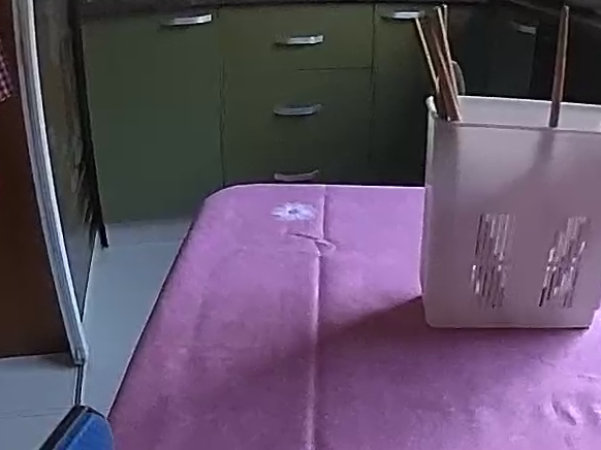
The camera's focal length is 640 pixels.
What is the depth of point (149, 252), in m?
1.93
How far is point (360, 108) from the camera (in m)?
1.98
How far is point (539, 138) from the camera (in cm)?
38.4
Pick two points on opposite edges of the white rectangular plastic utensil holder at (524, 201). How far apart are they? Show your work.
True size ≈ 16.4 cm
Opposite edges: (526, 327), (536, 101)
Size in pixels = √((536 - 526)² + (327 - 101)²) = 226 px
